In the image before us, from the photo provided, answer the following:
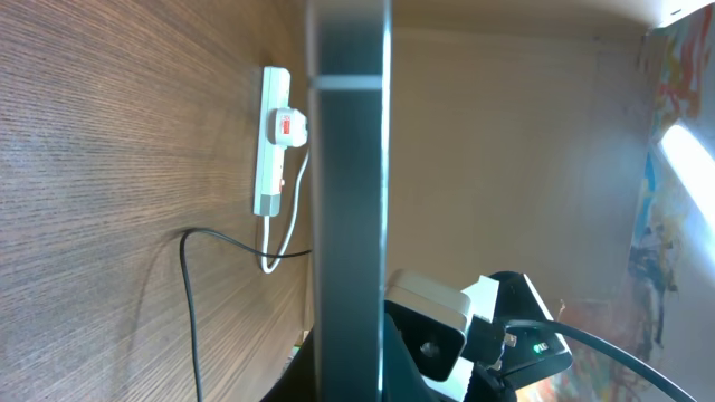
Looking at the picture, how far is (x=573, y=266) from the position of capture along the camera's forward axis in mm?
892

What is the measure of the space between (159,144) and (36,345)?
0.15 m

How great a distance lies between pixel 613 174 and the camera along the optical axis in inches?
33.67

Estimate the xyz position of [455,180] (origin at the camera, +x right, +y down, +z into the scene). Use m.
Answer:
(0.233, -0.052, 0.873)

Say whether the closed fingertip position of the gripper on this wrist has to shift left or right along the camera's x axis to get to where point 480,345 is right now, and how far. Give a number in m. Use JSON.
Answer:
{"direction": "right", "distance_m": 0.059}

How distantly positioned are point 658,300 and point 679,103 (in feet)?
4.24

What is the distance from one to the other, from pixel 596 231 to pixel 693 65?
218.7cm

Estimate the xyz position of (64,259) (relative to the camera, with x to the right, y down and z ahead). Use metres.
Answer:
(-0.168, 0.033, 0.204)

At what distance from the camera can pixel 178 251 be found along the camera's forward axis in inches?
12.65

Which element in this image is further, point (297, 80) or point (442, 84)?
point (442, 84)

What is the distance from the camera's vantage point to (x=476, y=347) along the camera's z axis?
17.1 cm

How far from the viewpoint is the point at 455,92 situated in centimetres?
84.5

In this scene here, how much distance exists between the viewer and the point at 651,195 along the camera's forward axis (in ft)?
7.63

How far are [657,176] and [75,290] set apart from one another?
296.8cm

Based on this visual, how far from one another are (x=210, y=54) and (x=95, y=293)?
229 mm

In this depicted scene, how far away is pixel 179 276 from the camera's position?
12.88 inches

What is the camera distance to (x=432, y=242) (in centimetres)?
89.6

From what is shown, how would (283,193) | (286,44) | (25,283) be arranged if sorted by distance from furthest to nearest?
(283,193), (286,44), (25,283)

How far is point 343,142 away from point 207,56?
343mm

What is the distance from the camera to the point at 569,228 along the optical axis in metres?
0.88

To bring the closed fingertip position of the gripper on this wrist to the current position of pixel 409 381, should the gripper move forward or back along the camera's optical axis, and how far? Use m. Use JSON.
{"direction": "back", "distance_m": 0.035}

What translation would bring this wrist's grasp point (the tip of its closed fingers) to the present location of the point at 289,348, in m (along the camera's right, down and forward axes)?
(-0.155, 0.299, 0.722)

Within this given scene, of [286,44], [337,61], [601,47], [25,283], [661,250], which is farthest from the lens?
[661,250]

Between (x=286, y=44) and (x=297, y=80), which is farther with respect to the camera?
(x=297, y=80)

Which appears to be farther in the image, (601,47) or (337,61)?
(601,47)

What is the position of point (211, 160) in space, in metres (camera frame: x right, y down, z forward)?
(-0.149, -0.042, 0.367)

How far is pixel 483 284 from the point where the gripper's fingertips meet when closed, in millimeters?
112
